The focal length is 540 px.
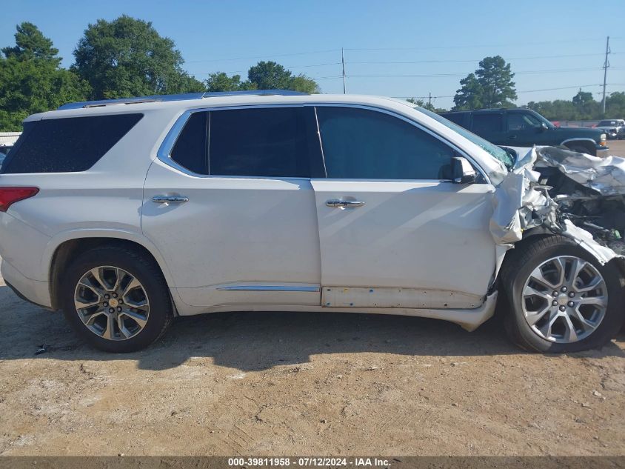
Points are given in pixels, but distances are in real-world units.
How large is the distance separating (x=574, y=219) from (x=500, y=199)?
1.30 m

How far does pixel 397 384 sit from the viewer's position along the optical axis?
3529mm

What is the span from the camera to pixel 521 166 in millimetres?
4182

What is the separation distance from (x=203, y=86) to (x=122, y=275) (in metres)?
63.3

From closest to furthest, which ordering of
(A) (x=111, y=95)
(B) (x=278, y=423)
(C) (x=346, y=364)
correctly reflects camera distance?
(B) (x=278, y=423) < (C) (x=346, y=364) < (A) (x=111, y=95)

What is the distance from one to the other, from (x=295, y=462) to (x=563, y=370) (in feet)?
6.41

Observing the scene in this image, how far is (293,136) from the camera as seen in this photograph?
3.97 meters

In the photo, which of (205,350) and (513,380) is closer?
(513,380)

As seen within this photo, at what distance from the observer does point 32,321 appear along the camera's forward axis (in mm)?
4990

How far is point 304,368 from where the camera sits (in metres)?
3.80

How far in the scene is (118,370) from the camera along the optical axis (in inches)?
155

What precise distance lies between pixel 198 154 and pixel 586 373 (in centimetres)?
309

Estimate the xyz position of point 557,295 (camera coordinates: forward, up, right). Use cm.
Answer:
(379, -43, 172)

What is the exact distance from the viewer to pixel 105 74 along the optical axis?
6308 centimetres

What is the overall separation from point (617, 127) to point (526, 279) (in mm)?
49135

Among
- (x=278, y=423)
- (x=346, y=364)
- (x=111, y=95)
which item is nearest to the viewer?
(x=278, y=423)

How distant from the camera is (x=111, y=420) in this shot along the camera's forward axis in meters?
3.28

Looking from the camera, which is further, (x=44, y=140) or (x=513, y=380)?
(x=44, y=140)

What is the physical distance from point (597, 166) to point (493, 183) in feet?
4.39

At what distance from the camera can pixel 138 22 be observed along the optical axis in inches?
2651

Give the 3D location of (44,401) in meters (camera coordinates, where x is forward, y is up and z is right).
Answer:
(3.55, -1.09, -1.76)

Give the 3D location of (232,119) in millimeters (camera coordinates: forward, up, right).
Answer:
(4079, 866, -601)

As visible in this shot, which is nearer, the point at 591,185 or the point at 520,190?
the point at 520,190
